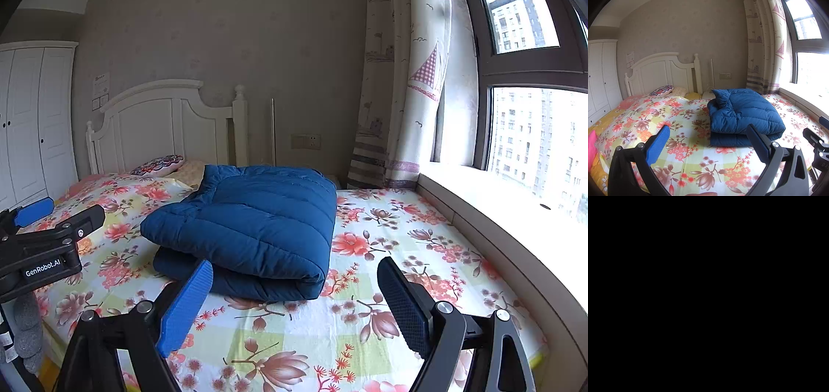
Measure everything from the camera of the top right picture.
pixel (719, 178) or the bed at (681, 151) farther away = bed at (681, 151)
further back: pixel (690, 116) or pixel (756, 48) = pixel (756, 48)
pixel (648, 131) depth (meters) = 0.33
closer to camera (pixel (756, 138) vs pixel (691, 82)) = pixel (756, 138)
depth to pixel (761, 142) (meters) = 0.07
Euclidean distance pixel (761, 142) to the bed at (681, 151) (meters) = 0.27
